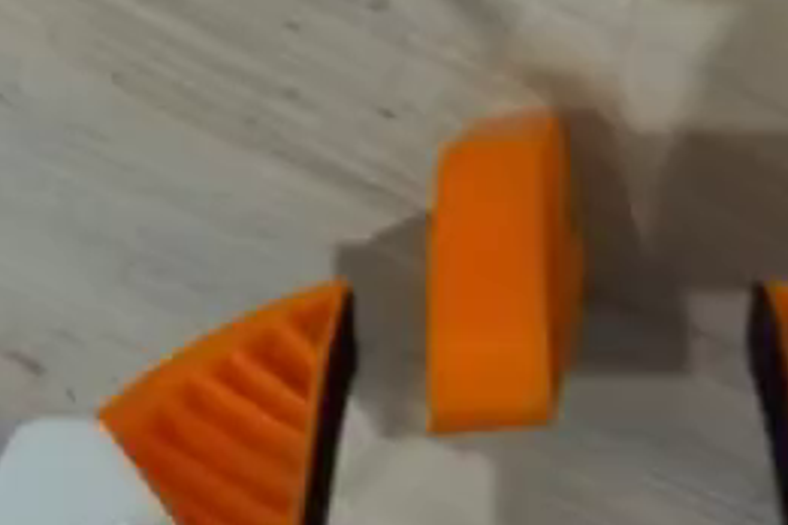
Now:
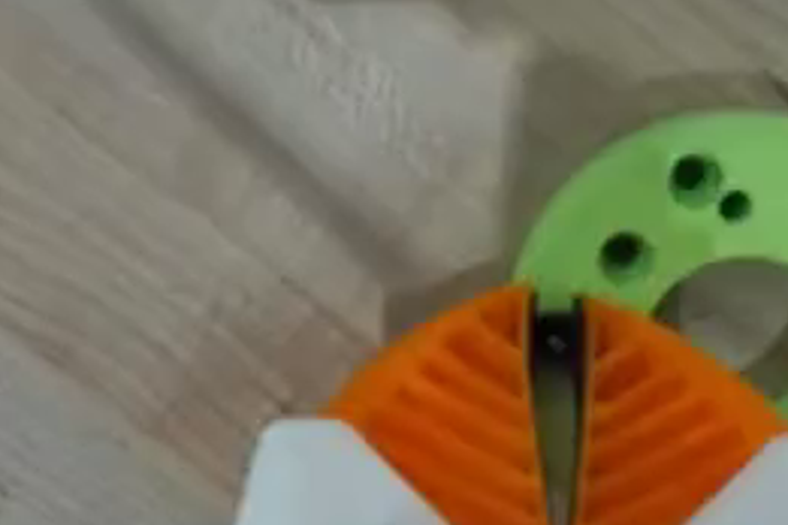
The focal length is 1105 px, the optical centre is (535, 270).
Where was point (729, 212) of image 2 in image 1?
out of view
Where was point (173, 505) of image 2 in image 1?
out of view
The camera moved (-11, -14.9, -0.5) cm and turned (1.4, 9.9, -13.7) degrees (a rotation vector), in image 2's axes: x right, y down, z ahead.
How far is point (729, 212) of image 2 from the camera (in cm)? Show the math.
Same point in image 1: out of view, so can't triangulate
Depth by eye ≈ 20.2 cm
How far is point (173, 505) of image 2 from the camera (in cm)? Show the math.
Same point in image 1: out of view, so can't triangulate
Depth by eye ≈ 23.1 cm
